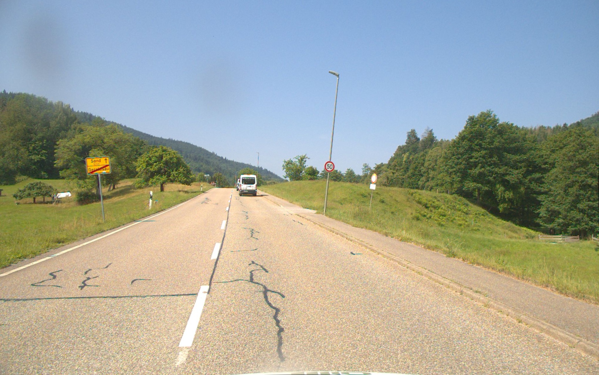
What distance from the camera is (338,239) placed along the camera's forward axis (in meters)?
15.0

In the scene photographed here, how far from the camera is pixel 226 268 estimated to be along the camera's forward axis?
31.0 feet

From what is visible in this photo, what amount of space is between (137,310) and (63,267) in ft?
13.2

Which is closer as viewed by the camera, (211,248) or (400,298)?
(400,298)

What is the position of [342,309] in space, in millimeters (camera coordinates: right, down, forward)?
(480, 1513, 6382)

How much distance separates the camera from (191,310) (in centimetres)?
638

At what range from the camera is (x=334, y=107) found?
28.4 metres

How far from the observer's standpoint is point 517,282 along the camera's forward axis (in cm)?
825

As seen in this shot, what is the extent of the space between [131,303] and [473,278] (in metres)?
5.32

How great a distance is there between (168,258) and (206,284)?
3.11m

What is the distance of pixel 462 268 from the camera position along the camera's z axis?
9.50 metres

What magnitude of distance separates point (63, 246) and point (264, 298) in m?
8.00

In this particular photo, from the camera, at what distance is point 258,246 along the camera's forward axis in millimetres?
12855

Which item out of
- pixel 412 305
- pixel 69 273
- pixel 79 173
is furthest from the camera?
pixel 79 173

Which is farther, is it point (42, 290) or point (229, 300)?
point (42, 290)

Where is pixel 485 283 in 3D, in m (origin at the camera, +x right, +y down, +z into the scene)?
(2.84, 1.48, 7.92)

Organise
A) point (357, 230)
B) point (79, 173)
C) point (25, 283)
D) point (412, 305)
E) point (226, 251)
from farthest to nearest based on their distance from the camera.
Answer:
point (79, 173)
point (357, 230)
point (226, 251)
point (25, 283)
point (412, 305)

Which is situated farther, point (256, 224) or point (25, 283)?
point (256, 224)

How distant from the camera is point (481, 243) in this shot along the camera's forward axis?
39.6m

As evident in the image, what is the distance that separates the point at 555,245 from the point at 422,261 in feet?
149

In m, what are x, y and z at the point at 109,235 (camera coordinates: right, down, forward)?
(-6.01, 1.49, 15.49)

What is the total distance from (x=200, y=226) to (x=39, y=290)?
37.0 ft

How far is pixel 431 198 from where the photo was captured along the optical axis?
236 feet
